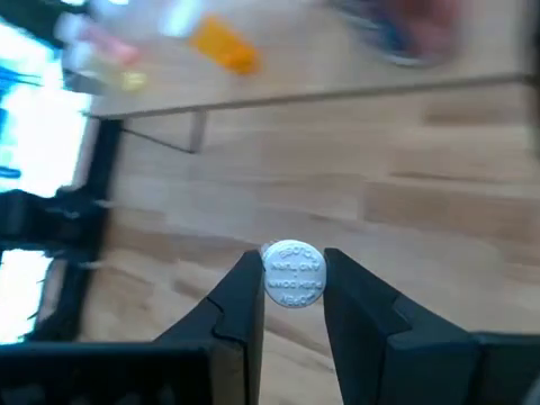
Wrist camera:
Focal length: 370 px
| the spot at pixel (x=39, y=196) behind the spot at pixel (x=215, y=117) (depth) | 8.3 cm. |
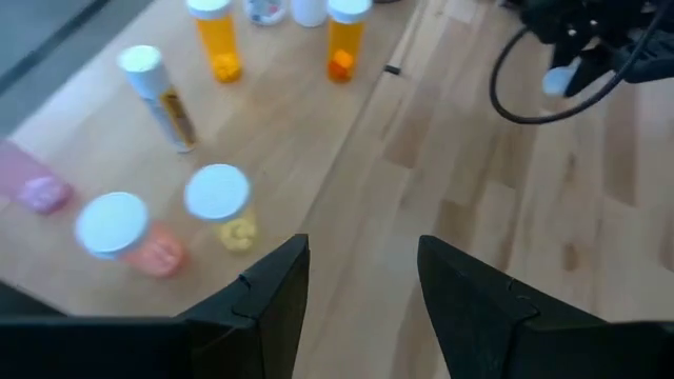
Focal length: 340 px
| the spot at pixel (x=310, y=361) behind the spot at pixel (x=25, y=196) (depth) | 12.8 cm. |
